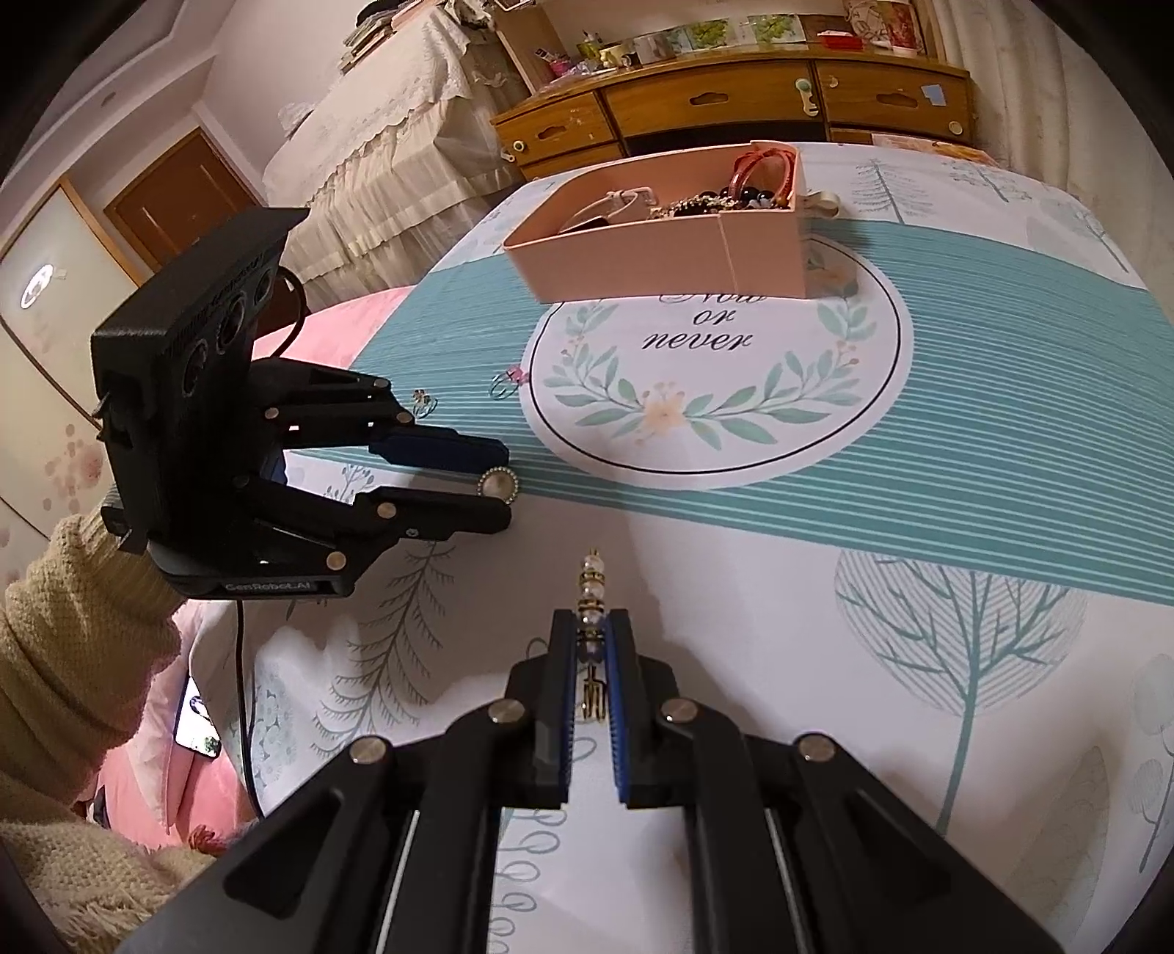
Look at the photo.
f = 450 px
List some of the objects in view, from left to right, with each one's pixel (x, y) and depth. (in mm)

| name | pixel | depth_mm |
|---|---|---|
| pink gem ring | [508, 383] | 237 |
| pink storage box | [756, 252] | 178 |

